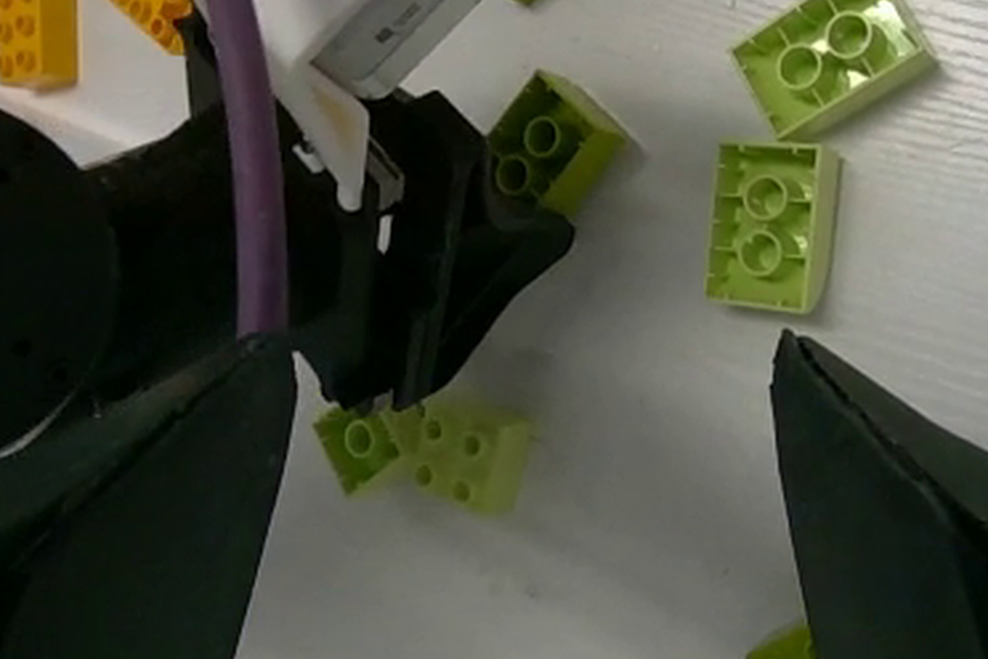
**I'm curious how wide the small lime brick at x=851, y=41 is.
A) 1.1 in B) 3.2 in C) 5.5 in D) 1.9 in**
D

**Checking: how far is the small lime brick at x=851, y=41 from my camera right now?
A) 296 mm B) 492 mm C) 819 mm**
A

